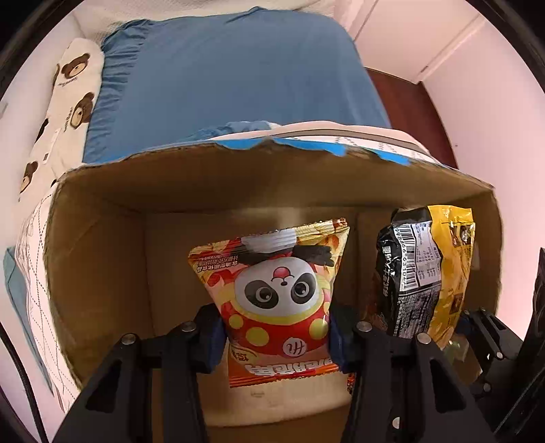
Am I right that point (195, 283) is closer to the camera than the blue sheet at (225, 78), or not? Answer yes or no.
Yes.
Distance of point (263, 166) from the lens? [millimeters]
105 millimeters.
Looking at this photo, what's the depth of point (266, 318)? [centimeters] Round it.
9 centimeters.
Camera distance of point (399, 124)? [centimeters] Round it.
114 centimeters.
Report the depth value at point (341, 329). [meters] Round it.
0.08 meters.
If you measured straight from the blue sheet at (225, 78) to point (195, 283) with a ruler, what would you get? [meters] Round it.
0.67 meters.
